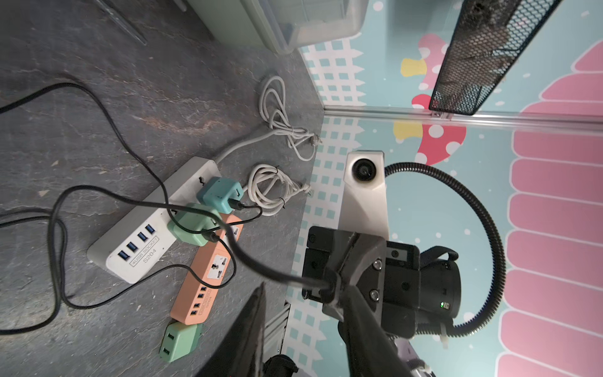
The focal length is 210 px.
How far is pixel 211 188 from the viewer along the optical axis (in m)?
0.284

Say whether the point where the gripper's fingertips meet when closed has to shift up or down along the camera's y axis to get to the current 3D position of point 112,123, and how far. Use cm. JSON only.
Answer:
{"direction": "up", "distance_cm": 10.5}

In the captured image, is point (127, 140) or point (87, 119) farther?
point (127, 140)

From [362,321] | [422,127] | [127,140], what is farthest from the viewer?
[422,127]

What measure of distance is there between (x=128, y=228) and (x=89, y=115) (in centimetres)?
10.7

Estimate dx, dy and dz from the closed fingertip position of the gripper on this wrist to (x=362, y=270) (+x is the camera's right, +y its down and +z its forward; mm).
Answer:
(41, 7, 52)

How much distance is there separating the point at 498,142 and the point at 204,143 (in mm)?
869

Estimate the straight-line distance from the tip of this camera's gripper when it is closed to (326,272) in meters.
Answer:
0.047

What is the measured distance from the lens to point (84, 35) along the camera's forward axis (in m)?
0.184

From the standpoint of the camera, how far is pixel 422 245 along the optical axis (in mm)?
690

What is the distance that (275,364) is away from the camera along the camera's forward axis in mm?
476

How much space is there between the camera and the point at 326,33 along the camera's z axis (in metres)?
0.252

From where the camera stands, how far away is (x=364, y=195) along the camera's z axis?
7.74 inches

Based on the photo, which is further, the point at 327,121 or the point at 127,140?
the point at 327,121

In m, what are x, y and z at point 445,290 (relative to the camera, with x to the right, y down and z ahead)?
(0.148, 0.105, 0.220)

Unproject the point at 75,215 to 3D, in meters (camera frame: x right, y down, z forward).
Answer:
(-0.214, 0.028, 0.196)

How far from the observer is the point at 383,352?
0.061m

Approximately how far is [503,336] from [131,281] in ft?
2.851

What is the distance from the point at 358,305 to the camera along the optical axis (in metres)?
0.079

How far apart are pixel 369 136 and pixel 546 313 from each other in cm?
69.0

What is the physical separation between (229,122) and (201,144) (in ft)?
0.226

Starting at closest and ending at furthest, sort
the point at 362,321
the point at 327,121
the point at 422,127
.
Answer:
the point at 362,321
the point at 422,127
the point at 327,121

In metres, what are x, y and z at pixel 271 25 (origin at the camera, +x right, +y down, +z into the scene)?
(-0.038, -0.169, 0.241)

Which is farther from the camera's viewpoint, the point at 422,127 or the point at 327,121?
the point at 327,121

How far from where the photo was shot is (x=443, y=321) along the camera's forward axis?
0.216m

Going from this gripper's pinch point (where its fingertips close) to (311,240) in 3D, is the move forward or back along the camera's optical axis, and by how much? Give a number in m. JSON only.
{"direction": "forward", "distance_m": 0.116}

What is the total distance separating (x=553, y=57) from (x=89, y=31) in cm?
82.4
